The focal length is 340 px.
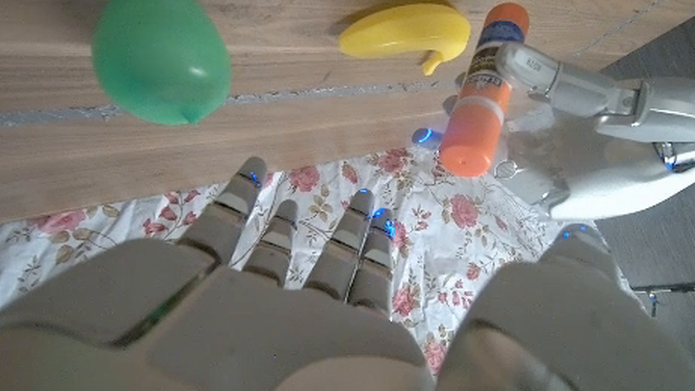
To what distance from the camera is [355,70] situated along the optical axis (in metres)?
0.38

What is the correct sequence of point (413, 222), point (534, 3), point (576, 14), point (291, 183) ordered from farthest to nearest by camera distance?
point (413, 222) > point (291, 183) > point (576, 14) > point (534, 3)

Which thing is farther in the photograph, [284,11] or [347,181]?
[347,181]

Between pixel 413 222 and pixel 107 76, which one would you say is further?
pixel 413 222

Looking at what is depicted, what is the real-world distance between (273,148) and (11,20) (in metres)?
0.33

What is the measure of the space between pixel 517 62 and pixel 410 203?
1.841ft

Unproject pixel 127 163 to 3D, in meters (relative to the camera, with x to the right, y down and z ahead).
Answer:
(-0.259, -0.034, 0.407)

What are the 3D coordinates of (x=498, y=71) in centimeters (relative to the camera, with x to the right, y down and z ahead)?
(8.0, -6.0, 18.0)

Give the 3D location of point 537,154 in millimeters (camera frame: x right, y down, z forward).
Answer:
(130, -25, 229)

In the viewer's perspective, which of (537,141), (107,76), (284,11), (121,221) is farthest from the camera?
(121,221)

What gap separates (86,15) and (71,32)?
0.02 metres

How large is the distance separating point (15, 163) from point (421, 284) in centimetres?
61.0

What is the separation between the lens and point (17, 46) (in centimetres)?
21.7

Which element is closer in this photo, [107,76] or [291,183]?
[107,76]

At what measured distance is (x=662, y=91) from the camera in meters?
0.17

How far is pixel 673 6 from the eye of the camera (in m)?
0.53

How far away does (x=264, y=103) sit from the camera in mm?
383

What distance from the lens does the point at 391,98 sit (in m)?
0.49

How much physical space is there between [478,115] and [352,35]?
16.0 cm

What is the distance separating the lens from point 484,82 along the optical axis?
0.590 ft

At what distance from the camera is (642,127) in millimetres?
172

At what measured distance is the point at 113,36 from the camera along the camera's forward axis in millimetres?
176

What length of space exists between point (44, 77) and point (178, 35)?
141 mm
